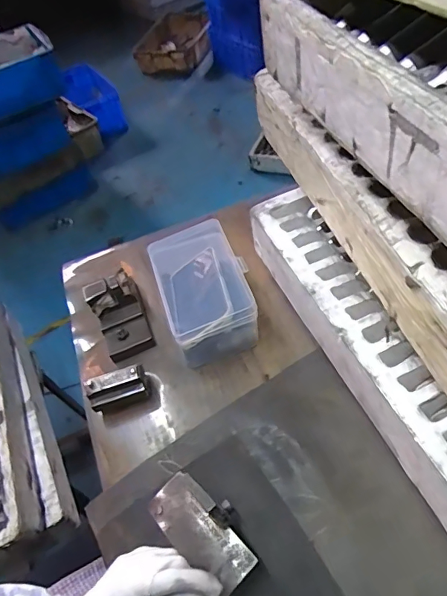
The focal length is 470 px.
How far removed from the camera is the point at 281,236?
2.080ft

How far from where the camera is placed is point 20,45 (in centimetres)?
181.8

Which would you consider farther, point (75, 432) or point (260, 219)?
point (75, 432)

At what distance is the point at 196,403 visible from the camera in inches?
23.35

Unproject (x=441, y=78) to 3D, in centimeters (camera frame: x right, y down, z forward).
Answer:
(17.4, -17.5, 37.1)

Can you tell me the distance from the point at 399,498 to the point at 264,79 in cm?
54.1

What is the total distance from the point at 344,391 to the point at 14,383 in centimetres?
65.0

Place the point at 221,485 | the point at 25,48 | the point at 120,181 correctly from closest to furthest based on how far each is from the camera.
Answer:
the point at 221,485 < the point at 25,48 < the point at 120,181

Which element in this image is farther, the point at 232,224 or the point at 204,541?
the point at 232,224

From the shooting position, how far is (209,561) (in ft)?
1.394

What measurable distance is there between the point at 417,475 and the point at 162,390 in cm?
31.6

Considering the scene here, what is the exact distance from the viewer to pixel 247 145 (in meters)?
2.568

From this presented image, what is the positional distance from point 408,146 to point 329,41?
0.122 metres

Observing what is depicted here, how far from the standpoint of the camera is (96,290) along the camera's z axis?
64.4cm

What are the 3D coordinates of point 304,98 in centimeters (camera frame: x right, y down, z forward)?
(7.9, -19.3, 45.5)

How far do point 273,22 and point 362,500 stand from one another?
494mm

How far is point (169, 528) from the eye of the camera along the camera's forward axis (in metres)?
0.450

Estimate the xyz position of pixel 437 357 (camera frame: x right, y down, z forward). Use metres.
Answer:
(0.176, 0.049, 0.376)

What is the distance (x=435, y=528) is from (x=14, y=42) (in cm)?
208.5

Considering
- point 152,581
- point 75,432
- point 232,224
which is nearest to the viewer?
point 152,581

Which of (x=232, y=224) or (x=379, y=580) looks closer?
(x=379, y=580)

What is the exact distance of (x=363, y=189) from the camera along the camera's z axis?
0.450m

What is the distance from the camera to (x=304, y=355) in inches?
23.92
